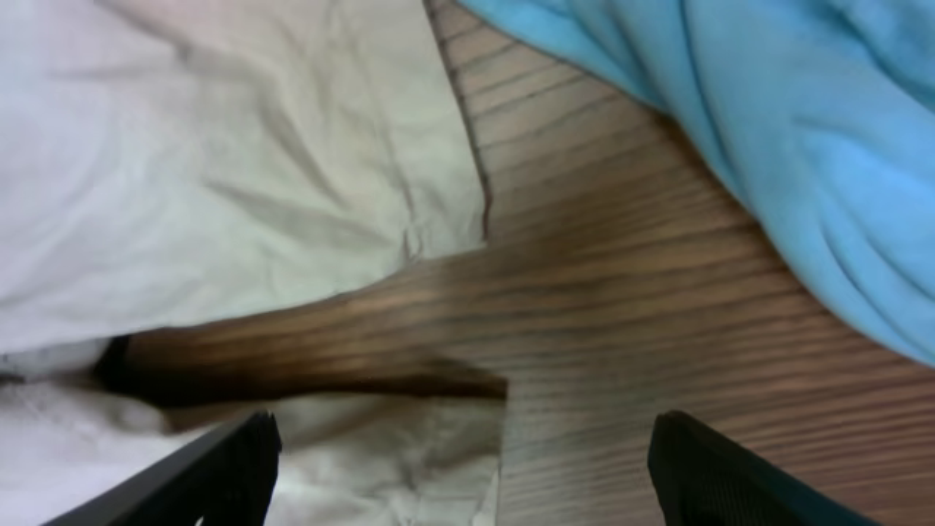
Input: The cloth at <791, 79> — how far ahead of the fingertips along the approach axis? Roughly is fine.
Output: Looks like 8 centimetres.
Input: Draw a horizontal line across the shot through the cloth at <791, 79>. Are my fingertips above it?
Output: No.
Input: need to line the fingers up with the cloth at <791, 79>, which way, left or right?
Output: My answer: right.
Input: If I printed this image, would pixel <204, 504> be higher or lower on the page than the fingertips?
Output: In the image, pixel <204, 504> appears lower than the fingertips.
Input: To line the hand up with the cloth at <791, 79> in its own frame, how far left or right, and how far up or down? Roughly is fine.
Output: Move 10 centimetres right and 6 centimetres up.
